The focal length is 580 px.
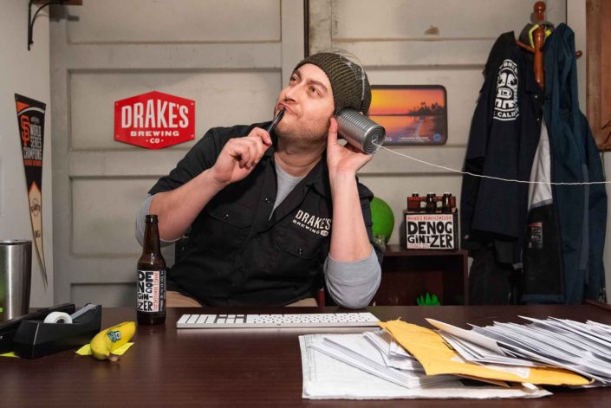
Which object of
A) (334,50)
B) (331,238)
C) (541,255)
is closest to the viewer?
(331,238)

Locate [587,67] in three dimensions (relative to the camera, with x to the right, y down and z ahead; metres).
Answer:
(1.34, -0.65, 2.77)

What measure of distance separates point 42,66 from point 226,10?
882 mm

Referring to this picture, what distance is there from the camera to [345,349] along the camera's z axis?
90 cm

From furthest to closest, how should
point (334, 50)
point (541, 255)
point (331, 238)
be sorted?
point (541, 255)
point (334, 50)
point (331, 238)

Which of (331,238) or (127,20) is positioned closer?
(331,238)

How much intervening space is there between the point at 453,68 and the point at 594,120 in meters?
0.70

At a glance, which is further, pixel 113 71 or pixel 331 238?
pixel 113 71

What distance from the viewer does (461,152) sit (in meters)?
2.86

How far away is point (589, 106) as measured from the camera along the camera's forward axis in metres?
2.75

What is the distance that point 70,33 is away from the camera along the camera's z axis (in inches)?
111

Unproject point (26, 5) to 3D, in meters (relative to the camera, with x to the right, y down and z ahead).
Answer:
(-1.17, -0.83, 2.45)

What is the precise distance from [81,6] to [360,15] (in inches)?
53.3

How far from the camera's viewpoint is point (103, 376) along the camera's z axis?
0.83 meters

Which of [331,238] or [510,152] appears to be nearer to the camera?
[331,238]

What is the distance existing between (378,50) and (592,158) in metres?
1.10

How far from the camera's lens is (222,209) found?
5.70 feet

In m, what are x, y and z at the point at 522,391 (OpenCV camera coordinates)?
(0.28, 0.24, 0.75)

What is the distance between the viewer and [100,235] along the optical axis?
283 centimetres

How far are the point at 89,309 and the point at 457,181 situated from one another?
7.03 ft

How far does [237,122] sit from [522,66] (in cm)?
136

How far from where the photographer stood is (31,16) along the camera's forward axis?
2490 millimetres

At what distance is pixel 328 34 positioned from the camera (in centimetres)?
284
